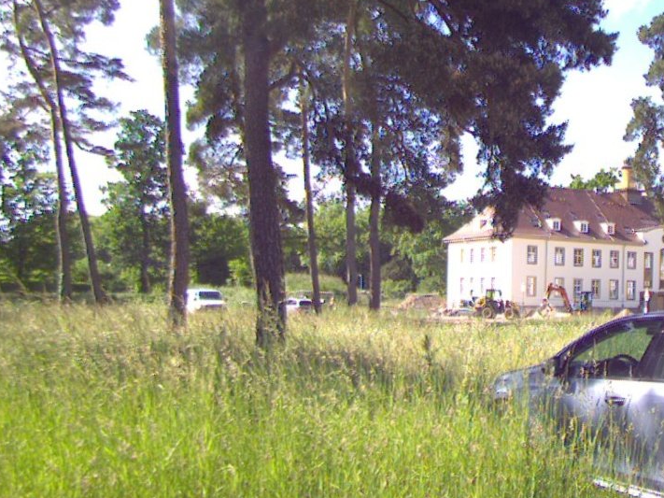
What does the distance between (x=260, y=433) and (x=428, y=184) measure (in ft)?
158

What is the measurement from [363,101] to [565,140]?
3194 millimetres

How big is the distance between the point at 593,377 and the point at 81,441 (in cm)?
278

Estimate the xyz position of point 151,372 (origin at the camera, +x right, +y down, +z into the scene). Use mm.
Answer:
(-860, 586, 4689)

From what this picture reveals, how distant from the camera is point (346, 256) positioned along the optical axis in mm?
39915

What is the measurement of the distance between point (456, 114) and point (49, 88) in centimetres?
4735

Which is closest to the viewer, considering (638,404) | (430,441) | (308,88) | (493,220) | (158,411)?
(158,411)

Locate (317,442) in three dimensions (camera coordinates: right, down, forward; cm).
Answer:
(-7, 103, 511)

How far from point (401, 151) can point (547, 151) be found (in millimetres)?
43042

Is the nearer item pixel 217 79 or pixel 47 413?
pixel 47 413

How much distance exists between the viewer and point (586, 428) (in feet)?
17.9

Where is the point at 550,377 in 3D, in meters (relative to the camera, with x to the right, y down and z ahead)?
(1.45, 0.82, 5.95)

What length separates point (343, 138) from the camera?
14049mm

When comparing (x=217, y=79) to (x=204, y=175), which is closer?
(x=217, y=79)

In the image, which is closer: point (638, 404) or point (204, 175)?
point (638, 404)

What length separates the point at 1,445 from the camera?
185 inches

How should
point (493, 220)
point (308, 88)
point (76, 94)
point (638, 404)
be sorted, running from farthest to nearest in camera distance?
point (76, 94)
point (308, 88)
point (493, 220)
point (638, 404)

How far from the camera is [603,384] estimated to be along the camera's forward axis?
599 cm

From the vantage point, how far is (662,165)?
2370 inches

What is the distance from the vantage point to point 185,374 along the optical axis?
514cm

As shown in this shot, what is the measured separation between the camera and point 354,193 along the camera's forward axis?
14.4 m

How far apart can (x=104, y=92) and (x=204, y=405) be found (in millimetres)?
51822

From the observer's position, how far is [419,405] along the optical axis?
18.0ft
